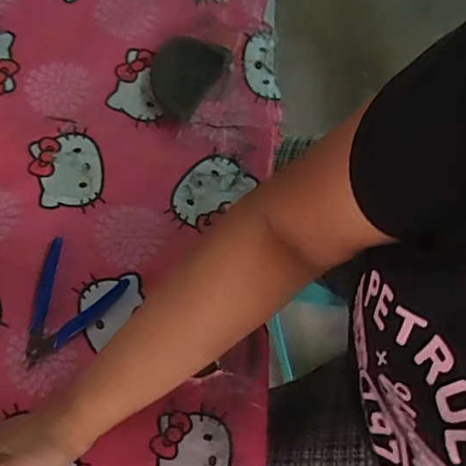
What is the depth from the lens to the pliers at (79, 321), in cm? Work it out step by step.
Opposite edges: (58, 237), (30, 365)
Physical size across the view ≈ 12.7 cm
Size in the image = √((58 − 30)² + (365 − 237)²) = 131 px
Focal length ≈ 510 px
Distance = focal length × physical size ÷ size in the image = 510 × 12.7 ÷ 131 = 49.4 cm
